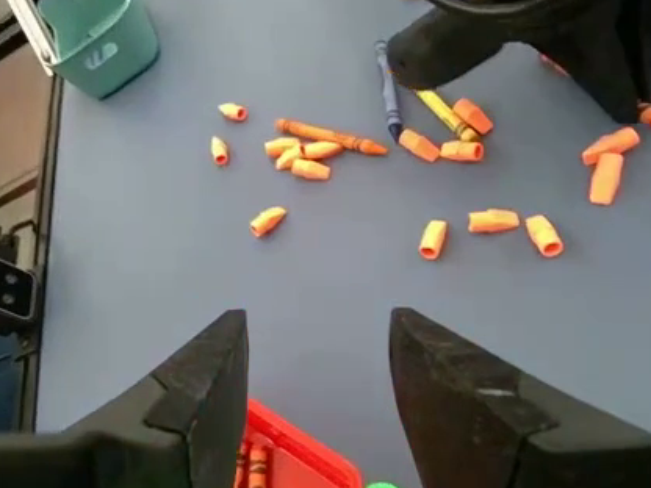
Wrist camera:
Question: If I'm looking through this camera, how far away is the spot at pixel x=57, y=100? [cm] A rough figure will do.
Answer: roughly 53 cm

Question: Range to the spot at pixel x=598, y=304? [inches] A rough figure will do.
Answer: roughly 10 in

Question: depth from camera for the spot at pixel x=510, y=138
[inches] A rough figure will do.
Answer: roughly 12 in

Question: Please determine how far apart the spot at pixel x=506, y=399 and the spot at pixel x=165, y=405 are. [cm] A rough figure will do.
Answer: roughly 5 cm

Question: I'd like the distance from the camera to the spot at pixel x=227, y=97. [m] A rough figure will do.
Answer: roughly 0.42 m

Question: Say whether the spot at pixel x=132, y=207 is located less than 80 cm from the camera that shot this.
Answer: yes

